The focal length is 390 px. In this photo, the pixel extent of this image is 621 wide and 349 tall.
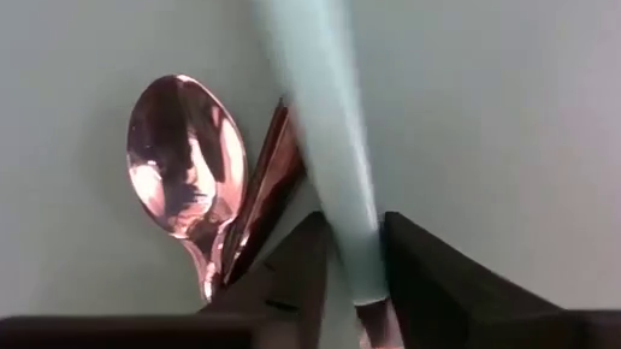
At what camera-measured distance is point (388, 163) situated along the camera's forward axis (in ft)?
0.309

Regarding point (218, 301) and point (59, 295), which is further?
point (59, 295)

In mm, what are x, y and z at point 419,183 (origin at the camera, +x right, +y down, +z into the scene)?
(26, 2, 94)

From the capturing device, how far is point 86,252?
0.092 meters

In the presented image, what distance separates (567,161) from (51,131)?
125 mm

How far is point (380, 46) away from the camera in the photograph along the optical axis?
0.312ft

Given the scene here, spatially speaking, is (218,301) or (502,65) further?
(502,65)

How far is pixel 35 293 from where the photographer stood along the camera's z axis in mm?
92

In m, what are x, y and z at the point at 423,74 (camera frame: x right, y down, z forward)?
(0.028, -0.025, 0.095)

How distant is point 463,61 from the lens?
0.313 feet

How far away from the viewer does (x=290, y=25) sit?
0.091 metres

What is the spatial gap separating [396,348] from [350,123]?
5.5cm

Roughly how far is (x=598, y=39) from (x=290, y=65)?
0.080m

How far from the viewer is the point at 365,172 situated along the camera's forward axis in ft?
0.301

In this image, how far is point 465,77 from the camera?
9.5 centimetres

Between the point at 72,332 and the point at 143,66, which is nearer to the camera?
the point at 72,332

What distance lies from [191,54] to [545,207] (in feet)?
0.309

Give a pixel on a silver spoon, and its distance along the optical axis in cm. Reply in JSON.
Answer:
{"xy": [184, 152], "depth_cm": 8.9}
